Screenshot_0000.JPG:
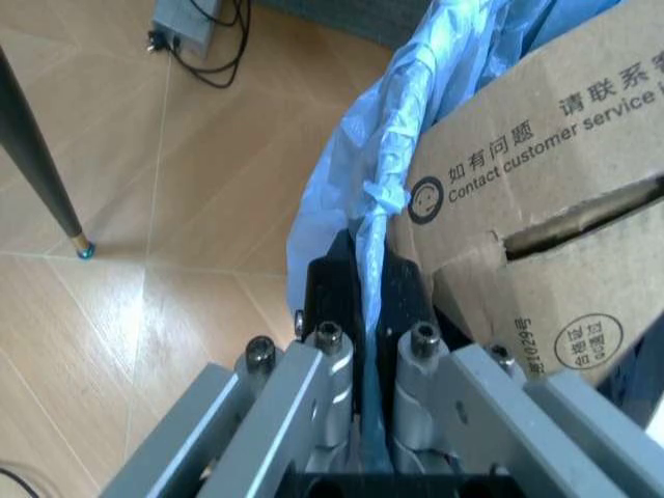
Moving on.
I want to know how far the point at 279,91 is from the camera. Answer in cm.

95.8

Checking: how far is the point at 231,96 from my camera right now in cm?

91.2

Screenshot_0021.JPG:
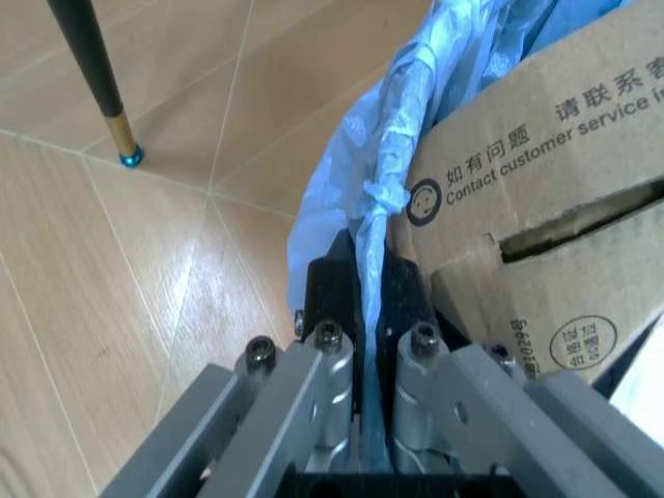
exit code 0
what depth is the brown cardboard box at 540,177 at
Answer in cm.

11.3

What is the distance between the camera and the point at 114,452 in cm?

45.5

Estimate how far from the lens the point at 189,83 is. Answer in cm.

56.7

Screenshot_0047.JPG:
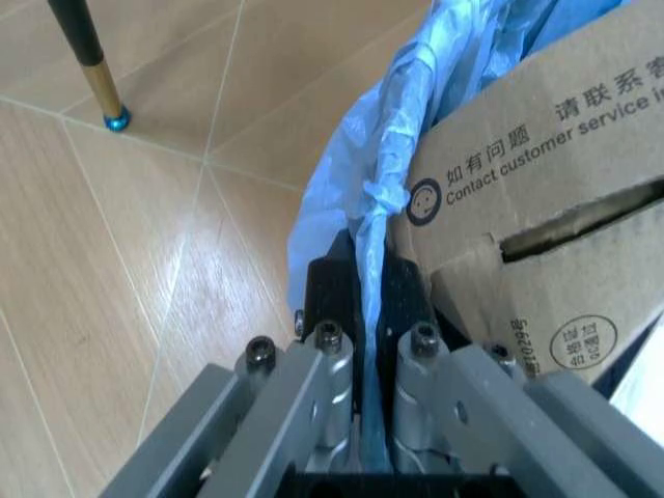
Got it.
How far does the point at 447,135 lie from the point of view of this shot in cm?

13.5

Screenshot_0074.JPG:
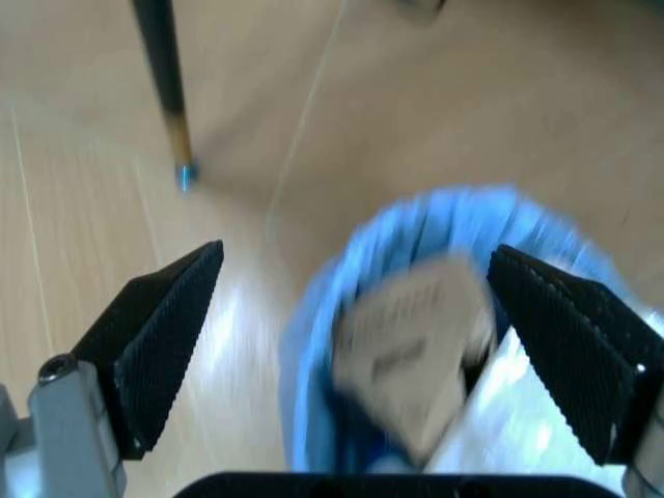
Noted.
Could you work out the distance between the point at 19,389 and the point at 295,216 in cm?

35.0

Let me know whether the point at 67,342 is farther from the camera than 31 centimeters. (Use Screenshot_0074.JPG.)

yes

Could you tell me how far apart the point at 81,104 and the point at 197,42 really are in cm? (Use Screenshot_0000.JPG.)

29.5

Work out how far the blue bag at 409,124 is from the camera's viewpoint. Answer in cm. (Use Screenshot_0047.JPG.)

11.5

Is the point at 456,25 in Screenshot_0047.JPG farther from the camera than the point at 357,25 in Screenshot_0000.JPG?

no

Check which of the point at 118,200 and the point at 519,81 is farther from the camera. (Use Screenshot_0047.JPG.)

point at 118,200

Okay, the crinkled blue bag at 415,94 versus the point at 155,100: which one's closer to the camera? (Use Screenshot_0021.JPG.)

crinkled blue bag at 415,94

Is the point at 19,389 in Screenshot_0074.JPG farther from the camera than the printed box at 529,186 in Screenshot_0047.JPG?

yes

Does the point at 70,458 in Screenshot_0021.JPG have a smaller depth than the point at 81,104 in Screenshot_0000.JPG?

yes

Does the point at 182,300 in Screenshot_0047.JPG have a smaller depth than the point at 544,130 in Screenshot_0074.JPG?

yes

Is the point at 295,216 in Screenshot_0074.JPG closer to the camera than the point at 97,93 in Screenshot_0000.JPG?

yes

